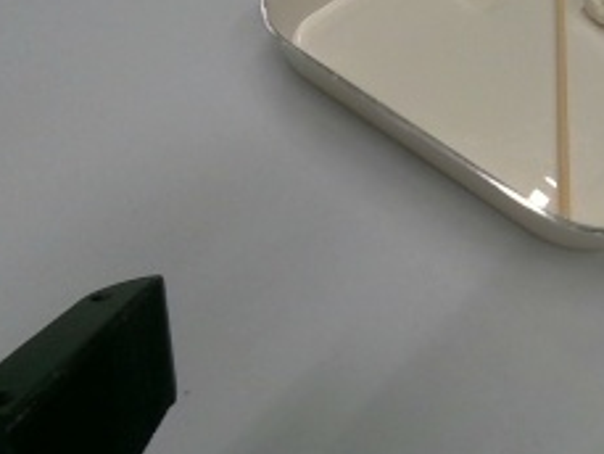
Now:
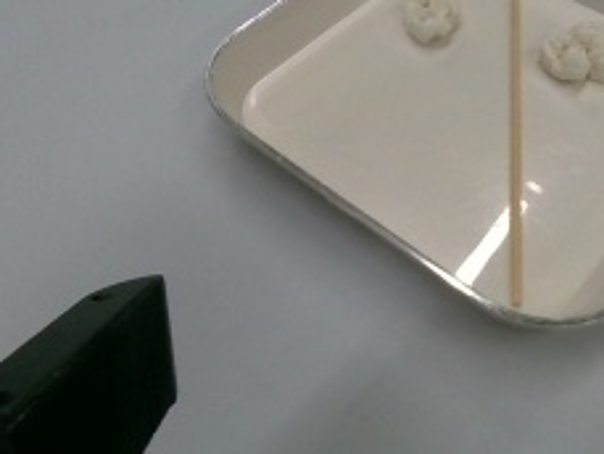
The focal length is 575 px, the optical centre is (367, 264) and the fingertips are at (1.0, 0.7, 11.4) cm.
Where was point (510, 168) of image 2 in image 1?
[556, 105]
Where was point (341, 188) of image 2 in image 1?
[394, 107]
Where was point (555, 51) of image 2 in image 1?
out of view
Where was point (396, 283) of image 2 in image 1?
[444, 206]
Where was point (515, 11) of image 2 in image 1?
out of view
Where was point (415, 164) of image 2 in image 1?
[464, 97]
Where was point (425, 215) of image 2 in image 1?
[475, 141]
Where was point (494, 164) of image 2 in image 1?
[541, 101]
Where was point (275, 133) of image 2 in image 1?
[326, 63]
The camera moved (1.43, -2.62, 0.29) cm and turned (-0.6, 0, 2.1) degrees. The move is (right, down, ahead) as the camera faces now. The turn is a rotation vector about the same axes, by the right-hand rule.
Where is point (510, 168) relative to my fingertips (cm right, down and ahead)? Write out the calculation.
In image 1: (556, 105)
Lens distortion: small
Corrected for the turn = (556, 105) rotated by (0.6, 0, -2.1) degrees = (550, 92)
Shift in y = 92 - 168 = -76 px
Pixels from centre = 92 - 264 = -172 px
Depth = (focal length * move down - pixels from centre * move ahead) / shift = (575 * (-2.62) - (-172) * 0.29) / (-76) = (-1506.5 - (-49.88)) / (-76) = -1456.62 / (-76) = 19.2 cm
Right of the camera = (x - centre x) * depth / focal length = (510 - 367) * 19.2 / 575 = 4.8 cm
Down from the camera = (y - centre y) * depth / focal length = (168 - 264) * 19.2 / 575 = -3.2 cm
From the fingertips = (right, down, depth) - fingertips = (4.8, -3.2, 19.2) - (1.0, 0.7, 11.4) = (3.8, -3.9, 7.8) cm
If I closed now, would that point be between the fingertips? no
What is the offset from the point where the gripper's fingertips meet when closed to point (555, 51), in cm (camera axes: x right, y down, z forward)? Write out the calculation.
In image 1: out of view, so can't triangulate
Depth by eye: about 20.3 cm
Right of the camera = (x - centre x) * depth / focal length = (555 - 367) * 20.3 / 575 = 6.6 cm
Down from the camera = (y - centre y) * depth / focal length = (51 - 264) * 20.3 / 575 = -7.5 cm
From the fingertips = (right, down, depth) - fingertips = (6.6, -7.5, 20.3) - (1.0, 0.7, 11.4) = (5.6, -8.2, 8.9) cm
If I closed now, would that point be between the fingertips? no
